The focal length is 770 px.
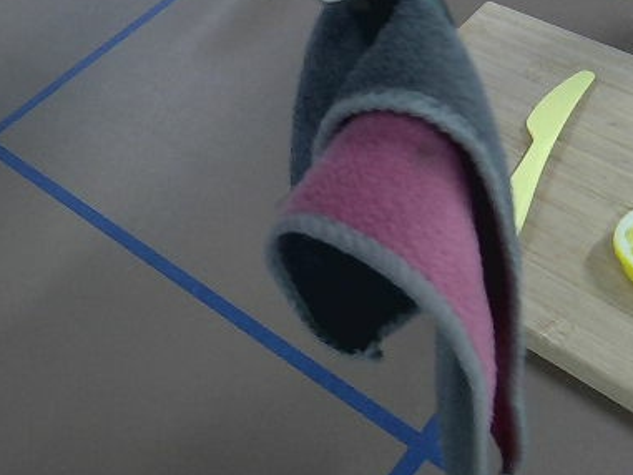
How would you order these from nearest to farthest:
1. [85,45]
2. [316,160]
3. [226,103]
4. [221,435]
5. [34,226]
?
[316,160] → [221,435] → [34,226] → [226,103] → [85,45]

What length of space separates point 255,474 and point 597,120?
320mm

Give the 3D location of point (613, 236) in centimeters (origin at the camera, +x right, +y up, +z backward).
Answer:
(17.2, 0.1, -46.8)

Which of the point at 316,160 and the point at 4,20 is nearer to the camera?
the point at 316,160

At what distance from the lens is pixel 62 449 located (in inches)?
16.46

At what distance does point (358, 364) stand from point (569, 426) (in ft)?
0.37

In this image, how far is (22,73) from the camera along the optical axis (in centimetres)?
62.3

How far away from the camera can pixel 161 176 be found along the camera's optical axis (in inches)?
21.25

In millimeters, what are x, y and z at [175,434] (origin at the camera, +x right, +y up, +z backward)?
(-78, -109, -420)

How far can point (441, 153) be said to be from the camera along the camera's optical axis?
189 millimetres

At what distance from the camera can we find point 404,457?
1.336 ft

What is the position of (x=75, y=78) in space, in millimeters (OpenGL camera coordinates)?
(-198, 131, -613)

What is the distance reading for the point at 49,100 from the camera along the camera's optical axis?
600 millimetres

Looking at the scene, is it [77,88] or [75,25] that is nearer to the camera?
[77,88]

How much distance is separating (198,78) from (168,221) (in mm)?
145

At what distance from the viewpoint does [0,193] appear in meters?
0.54

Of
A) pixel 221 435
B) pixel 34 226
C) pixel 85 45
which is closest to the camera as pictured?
pixel 221 435

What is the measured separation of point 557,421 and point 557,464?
24 millimetres

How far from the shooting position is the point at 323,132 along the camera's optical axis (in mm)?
207

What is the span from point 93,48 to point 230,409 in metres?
0.36

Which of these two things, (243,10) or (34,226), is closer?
(34,226)

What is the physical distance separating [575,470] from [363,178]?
281mm

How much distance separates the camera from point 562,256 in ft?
1.52
